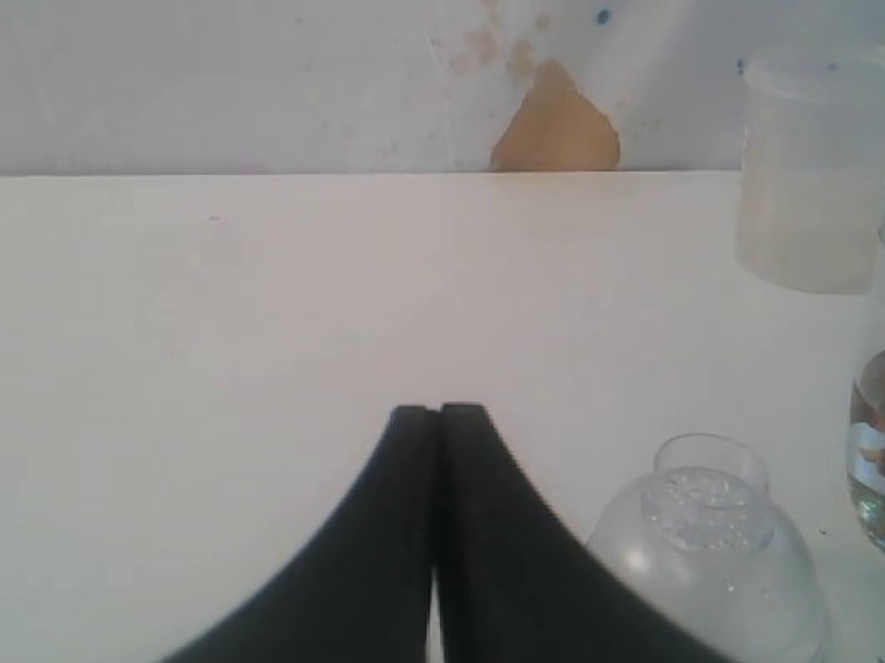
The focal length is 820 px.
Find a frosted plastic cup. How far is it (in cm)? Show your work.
Position in the image: (832, 109)
Edges: (823, 292), (837, 46)
Span in the image = √((837 − 823)² + (292 − 46)²) = 246 px
Real span ≈ 15.3 cm
Distance = focal length × real span / span in the image = 820 × 15.3 / 246 = 51.0 cm
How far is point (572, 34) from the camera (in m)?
0.651
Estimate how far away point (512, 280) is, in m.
0.547
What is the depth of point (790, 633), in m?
0.280
